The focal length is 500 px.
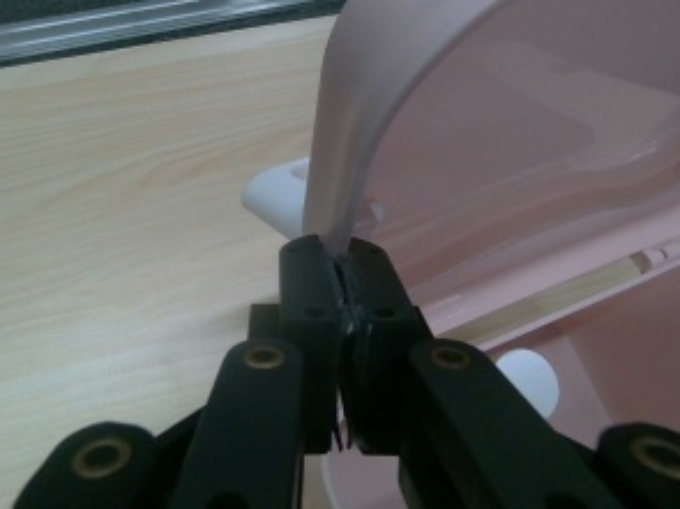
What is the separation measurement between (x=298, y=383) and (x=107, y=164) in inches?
12.29

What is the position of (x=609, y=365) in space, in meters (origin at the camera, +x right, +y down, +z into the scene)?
(0.172, 0.071, 0.343)

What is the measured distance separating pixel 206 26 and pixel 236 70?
912mm

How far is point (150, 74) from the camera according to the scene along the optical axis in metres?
0.355

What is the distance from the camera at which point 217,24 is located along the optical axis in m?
1.162

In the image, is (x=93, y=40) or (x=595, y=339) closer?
(x=595, y=339)

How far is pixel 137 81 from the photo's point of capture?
1.151 ft

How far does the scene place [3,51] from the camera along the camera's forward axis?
1017 millimetres

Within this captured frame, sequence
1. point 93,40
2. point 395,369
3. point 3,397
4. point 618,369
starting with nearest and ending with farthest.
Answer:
point 395,369, point 3,397, point 618,369, point 93,40

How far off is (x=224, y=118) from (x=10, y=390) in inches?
8.94

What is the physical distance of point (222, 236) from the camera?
0.333m

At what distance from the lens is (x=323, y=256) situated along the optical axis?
0.110 metres

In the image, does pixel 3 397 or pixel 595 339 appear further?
pixel 595 339

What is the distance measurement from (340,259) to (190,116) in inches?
11.18

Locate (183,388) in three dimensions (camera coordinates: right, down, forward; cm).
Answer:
(-9.7, 8.2, 29.9)

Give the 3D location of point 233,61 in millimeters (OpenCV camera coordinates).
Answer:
(-82, -148, 374)

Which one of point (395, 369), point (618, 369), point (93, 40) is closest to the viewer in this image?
point (395, 369)

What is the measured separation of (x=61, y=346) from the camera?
0.288 metres

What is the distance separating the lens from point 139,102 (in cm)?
34.6

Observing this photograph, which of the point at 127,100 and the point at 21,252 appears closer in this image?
the point at 21,252

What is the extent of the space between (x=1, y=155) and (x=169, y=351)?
0.177 metres

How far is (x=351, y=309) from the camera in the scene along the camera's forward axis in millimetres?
88

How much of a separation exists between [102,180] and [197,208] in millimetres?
67
